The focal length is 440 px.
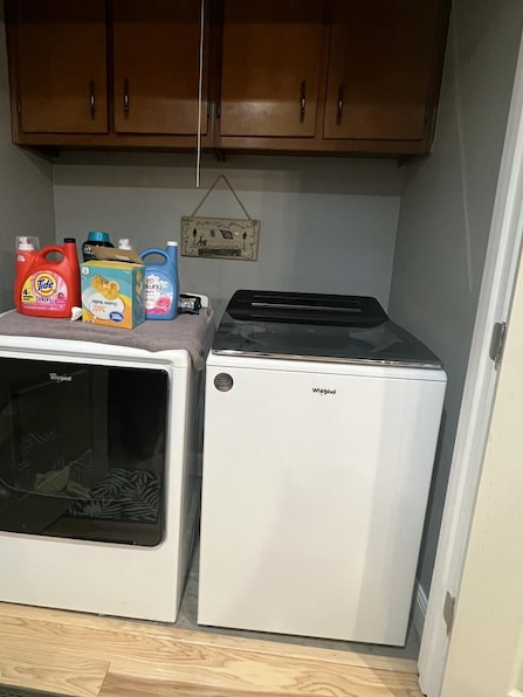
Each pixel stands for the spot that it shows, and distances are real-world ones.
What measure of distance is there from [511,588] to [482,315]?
610 millimetres

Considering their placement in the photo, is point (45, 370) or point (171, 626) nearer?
point (45, 370)

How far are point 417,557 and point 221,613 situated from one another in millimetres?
608

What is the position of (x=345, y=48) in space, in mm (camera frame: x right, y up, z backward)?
(282, 1022, -1441)

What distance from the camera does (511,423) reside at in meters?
0.96

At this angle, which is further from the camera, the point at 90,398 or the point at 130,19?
the point at 130,19

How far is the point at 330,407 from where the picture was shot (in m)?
1.18

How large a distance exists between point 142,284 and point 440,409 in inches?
36.6

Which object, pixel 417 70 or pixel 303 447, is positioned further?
pixel 417 70

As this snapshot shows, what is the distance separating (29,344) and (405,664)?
1.43m

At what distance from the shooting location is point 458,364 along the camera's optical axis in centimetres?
128

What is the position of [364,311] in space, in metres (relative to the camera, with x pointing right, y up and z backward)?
(0.37, 0.14, -1.61)

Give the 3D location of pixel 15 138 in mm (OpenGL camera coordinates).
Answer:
(-951, 814, -1561)

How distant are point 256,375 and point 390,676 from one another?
3.15 feet

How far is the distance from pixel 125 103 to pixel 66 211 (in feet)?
2.15

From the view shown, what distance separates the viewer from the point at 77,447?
1263mm

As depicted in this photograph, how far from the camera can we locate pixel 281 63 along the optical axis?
146cm

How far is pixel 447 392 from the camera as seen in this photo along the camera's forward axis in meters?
1.38

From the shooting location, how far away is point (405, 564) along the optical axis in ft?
4.33

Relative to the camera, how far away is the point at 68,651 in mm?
1288

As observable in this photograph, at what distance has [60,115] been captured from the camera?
153cm
